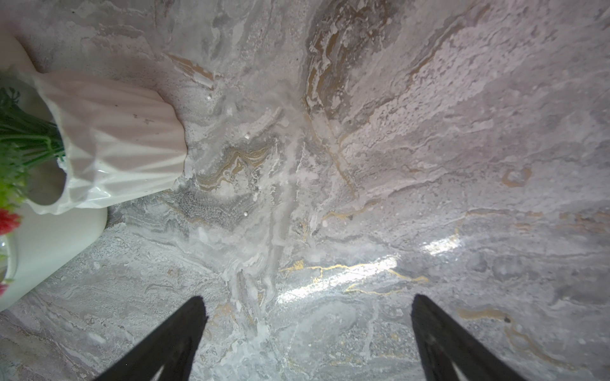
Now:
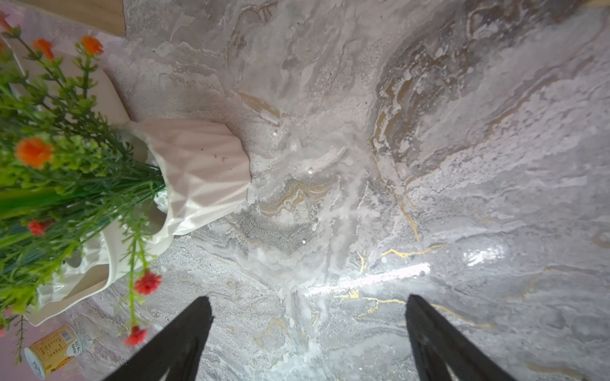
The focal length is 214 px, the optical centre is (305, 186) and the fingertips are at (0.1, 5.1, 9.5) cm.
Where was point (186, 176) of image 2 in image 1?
[92, 131]
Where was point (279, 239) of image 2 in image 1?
[220, 215]
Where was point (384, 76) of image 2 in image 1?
[313, 30]
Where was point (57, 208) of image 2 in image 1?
out of view
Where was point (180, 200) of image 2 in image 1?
[84, 157]
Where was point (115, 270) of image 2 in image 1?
[17, 264]
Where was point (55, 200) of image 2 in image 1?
out of view
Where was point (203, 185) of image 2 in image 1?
[117, 145]
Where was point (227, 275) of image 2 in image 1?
[168, 263]
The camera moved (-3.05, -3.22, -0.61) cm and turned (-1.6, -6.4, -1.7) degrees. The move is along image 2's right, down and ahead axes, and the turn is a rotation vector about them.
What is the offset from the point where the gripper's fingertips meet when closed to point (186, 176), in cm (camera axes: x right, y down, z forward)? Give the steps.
Match in image 1: (92, 131)
Lens distortion: small
With the camera's turn undone = (92, 131) rotated by (1.6, 6.4, 1.7) degrees = (135, 125)
Parallax in x = 135 - 186 = -51 px
Pixels from centre = 135 - 305 = -170 px
Depth = (focal length * move right - pixels from centre * move ahead) / parallax = (214 * (-3.05) - (-170) * (-0.61)) / (-51) = (-652.7 - 103.7) / (-51) = -756.4 / (-51) = 14.8 cm
Right of the camera = (x - centre x) * depth / focal length = (186 - 305) * 14.8 / 214 = -8.2 cm
Down from the camera = (y - centre y) * depth / focal length = (176 - 186) * 14.8 / 214 = -0.7 cm
From the fingertips = (right, down, depth) - fingertips = (-8.2, -0.7, 14.8) - (0.1, 5.1, 9.5) = (-8.3, -5.8, 5.3) cm
If I closed now, would that point be between the fingertips? no
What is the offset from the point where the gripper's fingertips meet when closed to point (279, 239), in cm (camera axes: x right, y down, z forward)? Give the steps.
Match in image 1: (220, 215)
Lens distortion: small
With the camera's turn undone = (220, 215) rotated by (1.6, 6.4, 1.7) degrees = (246, 206)
Parallax in x = 246 - 279 = -33 px
Pixels from centre = 246 - 305 = -59 px
Depth = (focal length * move right - pixels from centre * move ahead) / parallax = (214 * (-3.05) - (-59) * (-0.61)) / (-33) = (-652.7 - 35.99) / (-33) = -688.69 / (-33) = 20.9 cm
Right of the camera ≈ -2.5 cm
Down from the camera ≈ 4.8 cm
From the fingertips = (right, down, depth) - fingertips = (-2.5, 4.8, 20.9) - (0.1, 5.1, 9.5) = (-2.6, -0.3, 11.4) cm
If I closed now, would that point be between the fingertips? no
